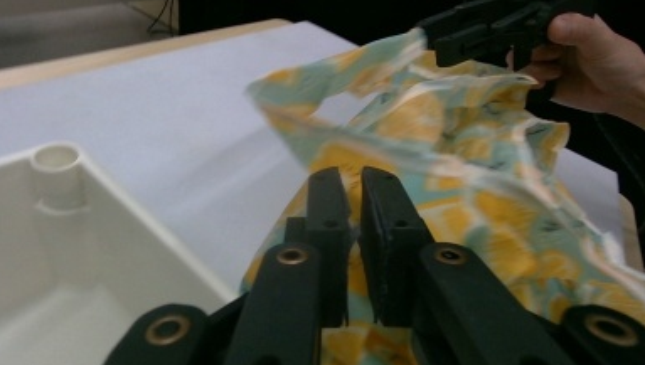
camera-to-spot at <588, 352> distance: 5.0 cm
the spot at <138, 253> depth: 15.2 cm
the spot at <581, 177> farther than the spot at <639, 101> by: 13.8 cm
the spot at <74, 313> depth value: 18.2 cm
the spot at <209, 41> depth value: 45.5 cm
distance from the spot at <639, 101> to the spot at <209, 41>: 44.9 cm
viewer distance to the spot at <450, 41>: 27.3 cm
